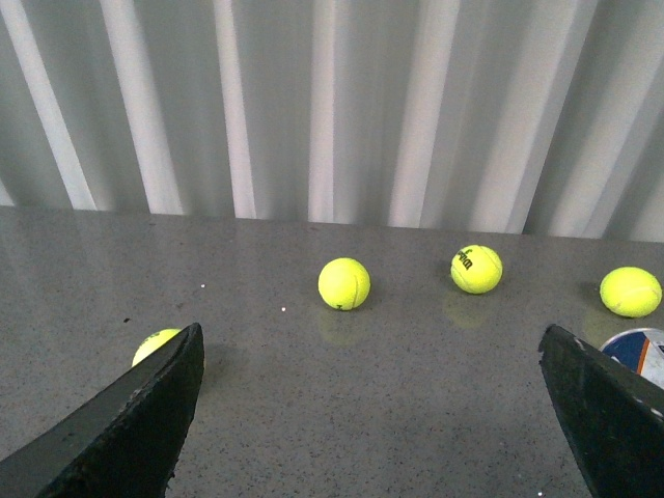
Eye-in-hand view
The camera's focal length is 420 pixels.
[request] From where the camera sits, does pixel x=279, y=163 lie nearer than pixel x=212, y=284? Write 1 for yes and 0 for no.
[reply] 0
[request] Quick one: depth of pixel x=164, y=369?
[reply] Pixel x=164, y=369 lies at roughly 8.1 centimetres from the camera.
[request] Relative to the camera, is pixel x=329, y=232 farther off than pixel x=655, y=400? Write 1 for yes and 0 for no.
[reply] 1
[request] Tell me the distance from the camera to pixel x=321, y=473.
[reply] The camera depth at pixel x=321, y=473 is 35.2 centimetres.
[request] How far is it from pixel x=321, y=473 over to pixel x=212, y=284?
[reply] Straight-line distance, pixel x=321, y=473 to pixel x=212, y=284: 31.0 centimetres.
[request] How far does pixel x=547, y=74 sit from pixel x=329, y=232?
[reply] Straight-line distance, pixel x=329, y=232 to pixel x=547, y=74: 41.4 centimetres.
